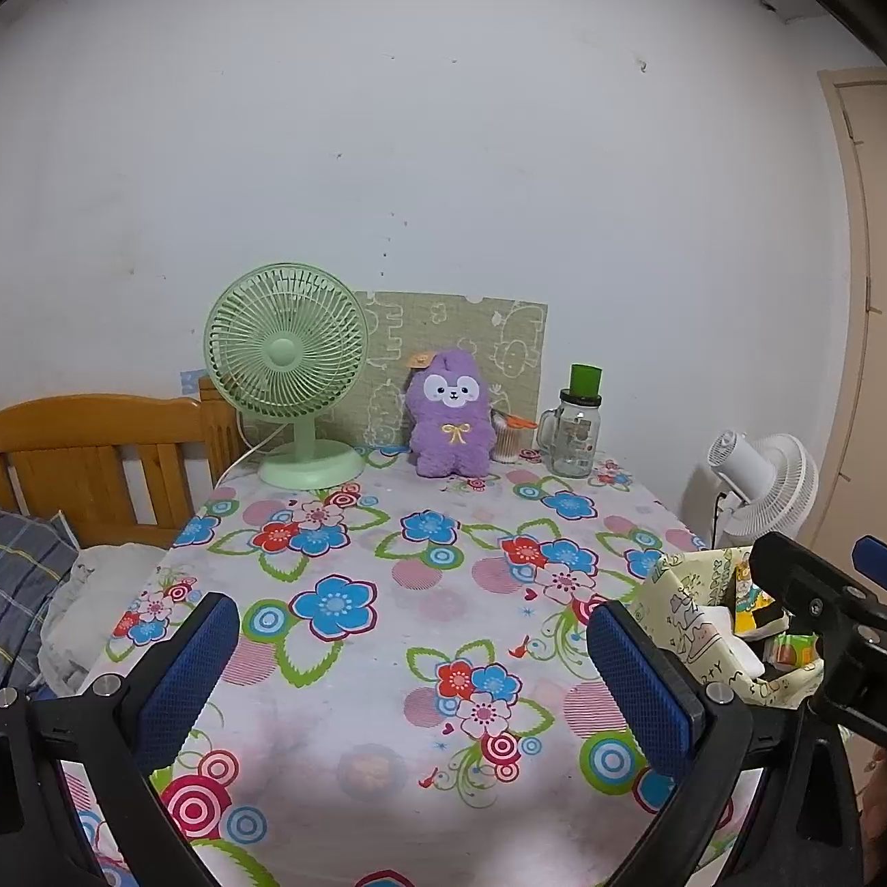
[request] If I nudge the white floor fan closer to the green lid, which way does it travel in the photo, right or left?
[reply] Left
[request] Tap the purple plush toy on its left side, camera view. Does the purple plush toy end up farther or closer, relative to the white floor fan?
[reply] Closer
[request] Relative to the pillow at pixel <108, 574>, is the camera's pointing error a leftward one?
[reply] No
[request] Sliding the green lid straight sideways out of the frame, which way is the longer trip, right or left?
[reply] Left
